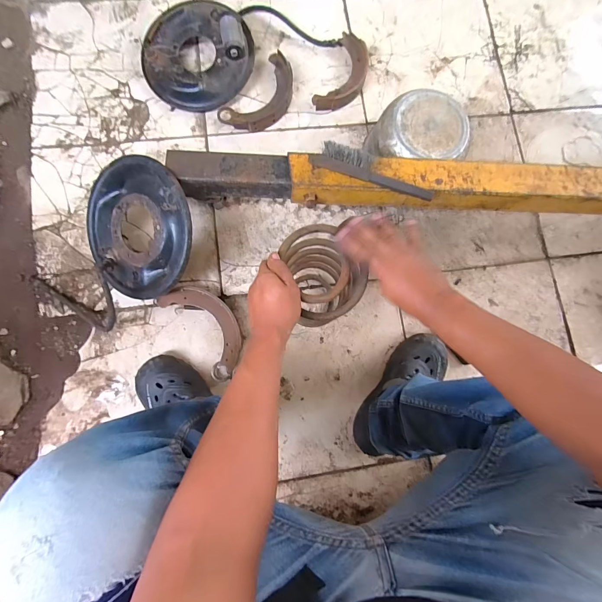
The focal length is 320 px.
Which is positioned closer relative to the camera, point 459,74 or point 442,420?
point 442,420

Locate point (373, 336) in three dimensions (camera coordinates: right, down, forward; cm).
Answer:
(16.9, 8.3, 73.1)

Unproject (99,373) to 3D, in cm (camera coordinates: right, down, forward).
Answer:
(-42.9, 15.5, 67.4)

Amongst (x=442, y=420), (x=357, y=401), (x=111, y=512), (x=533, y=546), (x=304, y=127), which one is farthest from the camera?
(x=304, y=127)

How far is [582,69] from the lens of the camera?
85.1cm

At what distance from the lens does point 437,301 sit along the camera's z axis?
1.224ft

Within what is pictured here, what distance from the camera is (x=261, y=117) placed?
74.8 centimetres

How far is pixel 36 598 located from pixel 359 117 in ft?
3.089

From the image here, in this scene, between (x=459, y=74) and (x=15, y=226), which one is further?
(x=459, y=74)

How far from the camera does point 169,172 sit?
56.2cm

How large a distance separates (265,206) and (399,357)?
463mm

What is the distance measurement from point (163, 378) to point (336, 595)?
1.515ft

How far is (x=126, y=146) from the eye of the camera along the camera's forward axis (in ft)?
2.457

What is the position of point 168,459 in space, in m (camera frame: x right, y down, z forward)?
(-0.123, 0.147, 0.293)

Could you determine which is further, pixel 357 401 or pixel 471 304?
pixel 357 401

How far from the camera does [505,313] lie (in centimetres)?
75.6

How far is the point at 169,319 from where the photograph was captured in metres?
0.698

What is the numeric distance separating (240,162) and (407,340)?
20.14 inches

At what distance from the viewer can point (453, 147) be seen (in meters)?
0.672

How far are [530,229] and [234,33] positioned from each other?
33.37 inches

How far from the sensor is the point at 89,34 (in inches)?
30.45

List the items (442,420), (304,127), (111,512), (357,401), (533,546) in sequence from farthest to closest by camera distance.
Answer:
(304,127)
(357,401)
(442,420)
(533,546)
(111,512)

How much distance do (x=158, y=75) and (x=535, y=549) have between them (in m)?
1.054
